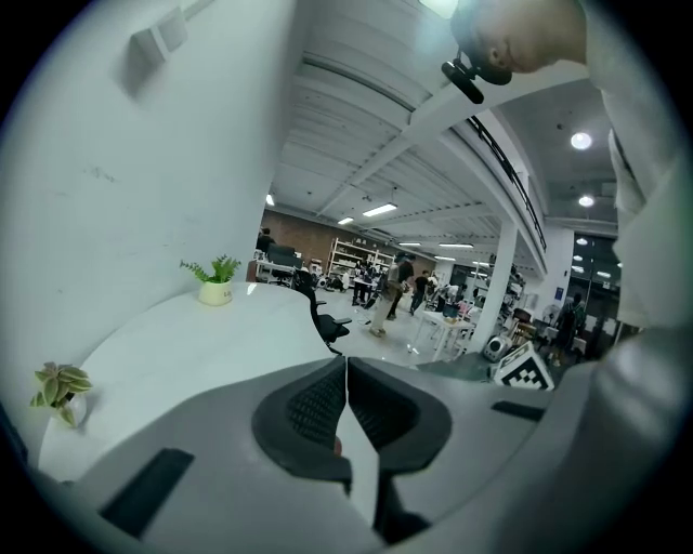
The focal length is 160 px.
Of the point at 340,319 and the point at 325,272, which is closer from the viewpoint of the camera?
the point at 340,319

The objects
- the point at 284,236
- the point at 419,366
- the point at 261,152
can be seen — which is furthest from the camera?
the point at 284,236

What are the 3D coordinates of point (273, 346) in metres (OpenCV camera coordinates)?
(-0.181, 0.176, 0.379)

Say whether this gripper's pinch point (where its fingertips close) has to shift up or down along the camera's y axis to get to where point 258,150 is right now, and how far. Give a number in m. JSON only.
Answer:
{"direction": "up", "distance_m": 0.970}

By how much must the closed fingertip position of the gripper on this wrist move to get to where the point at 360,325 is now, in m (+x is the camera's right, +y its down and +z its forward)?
(0.307, 0.939, 3.203)

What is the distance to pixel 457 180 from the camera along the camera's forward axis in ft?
6.614

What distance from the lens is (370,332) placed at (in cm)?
306.5

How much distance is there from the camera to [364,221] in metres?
4.511

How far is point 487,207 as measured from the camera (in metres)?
2.215

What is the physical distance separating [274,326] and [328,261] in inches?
182.62

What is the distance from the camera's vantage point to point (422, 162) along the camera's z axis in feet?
6.353

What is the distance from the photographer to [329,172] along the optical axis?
9.480ft

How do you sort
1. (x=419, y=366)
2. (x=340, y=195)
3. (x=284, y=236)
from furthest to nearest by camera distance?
(x=284, y=236) > (x=340, y=195) > (x=419, y=366)

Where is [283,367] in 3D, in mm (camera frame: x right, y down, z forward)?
(-134, 197, 319)

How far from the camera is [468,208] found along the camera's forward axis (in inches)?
102.00

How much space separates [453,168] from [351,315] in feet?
10.934

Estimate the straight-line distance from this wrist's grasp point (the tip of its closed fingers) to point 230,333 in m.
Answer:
0.409

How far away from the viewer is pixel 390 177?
2.589m

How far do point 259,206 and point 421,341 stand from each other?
142.87 inches

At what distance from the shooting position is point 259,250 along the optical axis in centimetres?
379.2

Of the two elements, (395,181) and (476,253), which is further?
(476,253)

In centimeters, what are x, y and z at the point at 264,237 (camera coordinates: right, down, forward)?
(-209.5, -105.0, 398.1)

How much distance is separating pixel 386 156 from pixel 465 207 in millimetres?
2009

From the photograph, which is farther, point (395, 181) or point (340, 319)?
point (395, 181)

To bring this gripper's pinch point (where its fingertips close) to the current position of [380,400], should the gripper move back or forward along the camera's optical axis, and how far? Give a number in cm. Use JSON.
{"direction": "back", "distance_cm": 3.6}

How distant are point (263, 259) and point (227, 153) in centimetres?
349.8

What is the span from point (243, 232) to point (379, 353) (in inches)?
93.86
